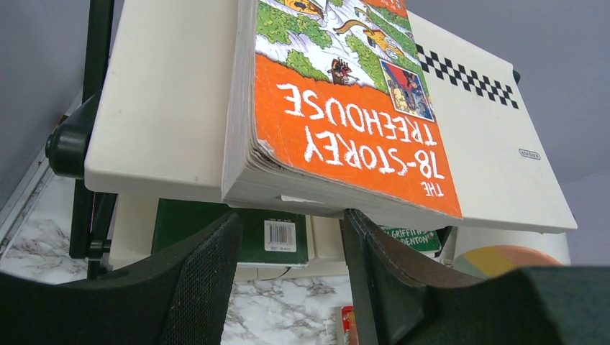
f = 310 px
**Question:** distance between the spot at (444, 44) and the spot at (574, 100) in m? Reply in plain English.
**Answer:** approx 0.431 m

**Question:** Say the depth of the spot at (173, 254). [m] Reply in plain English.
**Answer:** It's roughly 0.090 m from the lens.

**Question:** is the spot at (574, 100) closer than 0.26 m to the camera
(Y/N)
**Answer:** N.

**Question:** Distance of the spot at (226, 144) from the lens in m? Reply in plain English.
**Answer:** 0.152 m, roughly.

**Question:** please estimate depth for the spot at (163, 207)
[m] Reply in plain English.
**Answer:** Around 0.283 m.

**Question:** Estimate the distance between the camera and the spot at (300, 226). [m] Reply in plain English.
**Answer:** I'd say 0.342 m.

